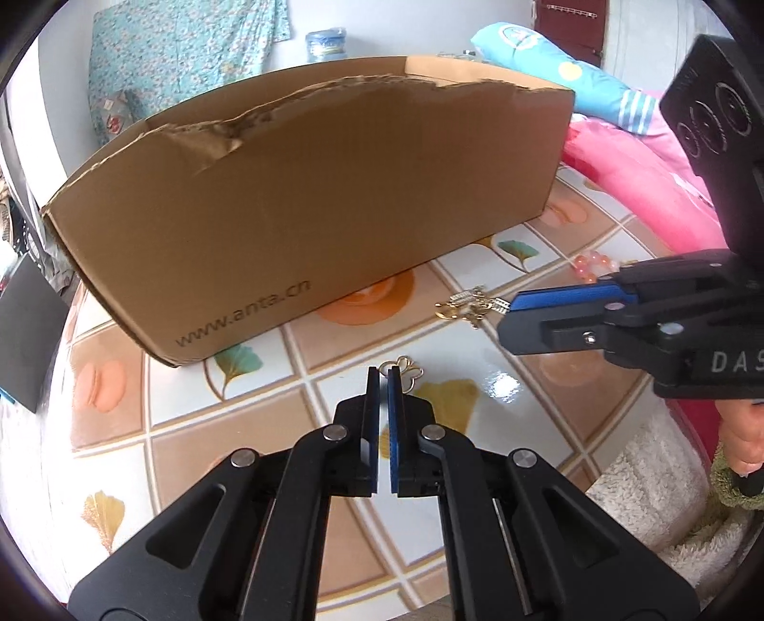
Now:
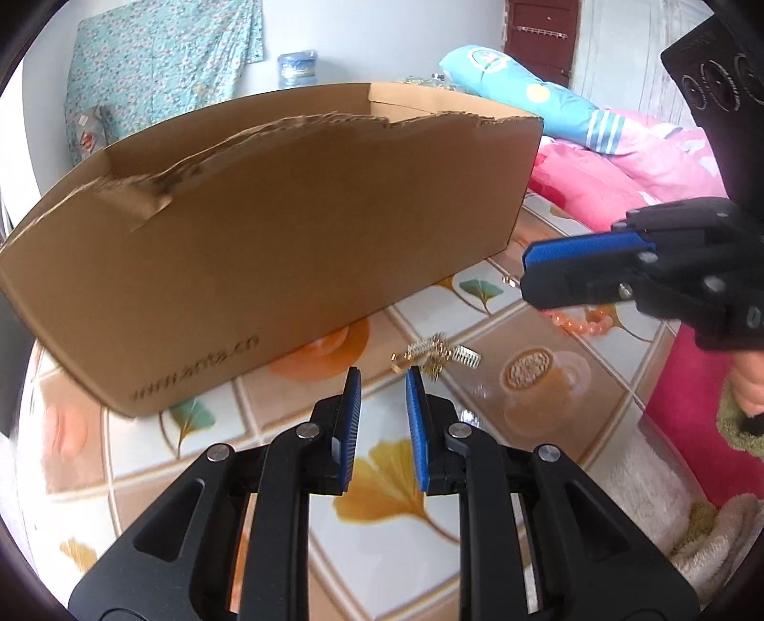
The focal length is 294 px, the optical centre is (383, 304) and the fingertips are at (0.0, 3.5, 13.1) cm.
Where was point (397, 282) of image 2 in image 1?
[440, 238]
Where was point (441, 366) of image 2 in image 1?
[481, 315]
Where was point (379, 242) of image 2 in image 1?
[424, 196]
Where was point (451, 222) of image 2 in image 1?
[490, 183]
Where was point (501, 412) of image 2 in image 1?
[537, 363]
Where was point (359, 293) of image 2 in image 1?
[406, 246]
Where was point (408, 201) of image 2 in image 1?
[451, 160]
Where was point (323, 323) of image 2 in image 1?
[371, 272]
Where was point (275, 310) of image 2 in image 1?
[327, 255]
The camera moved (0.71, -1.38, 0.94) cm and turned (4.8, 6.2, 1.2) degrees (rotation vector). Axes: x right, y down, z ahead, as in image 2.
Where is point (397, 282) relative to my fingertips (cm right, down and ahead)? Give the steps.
Same point in image 1: (440, 238)
Lens distortion: too large to triangulate
Estimated depth ≈ 16.6 cm
Right of the camera = (x − centre x) × depth ÷ focal length = (397 − 383) × 16.6 ÷ 294 = 0.8 cm
Down from the camera = (y − centre y) × depth ÷ focal length = (282 − 304) × 16.6 ÷ 294 = -1.2 cm
From the fingertips = (right, down, depth) − fingertips = (0.8, -1.2, 16.6) − (0.0, 3.5, 13.1) = (0.8, -4.7, 3.5) cm
Would the fingertips close on that exact spot? no
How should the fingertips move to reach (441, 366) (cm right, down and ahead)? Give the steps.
Same point in image 1: (481, 315)
Lens distortion: small
Corrected for the turn = (481, 315) rotated by (-4.8, -6.2, -1.2) degrees = (448, 337)
Shift in y = 337 − 366 = -29 px
Pixels from centre = 337 − 304 = 33 px
Depth = (focal length × move down − pixels from centre × move ahead) ÷ shift = (294 × (-1.38) − 33 × 0.94) ÷ (-29) = (-405.72 − 31.02) ÷ (-29) = -436.74 ÷ (-29) = 15.1 cm
Right of the camera = (x − centre x) × depth ÷ focal length = (441 − 383) × 15.1 ÷ 294 = 3.0 cm
Down from the camera = (y − centre y) × depth ÷ focal length = (366 − 304) × 15.1 ÷ 294 = 3.2 cm
From the fingertips = (right, down, depth) − fingertips = (3.0, 3.2, 15.1) − (0.0, 3.5, 13.1) = (3.0, -0.3, 2.0) cm
Would the fingertips close on that exact spot? no
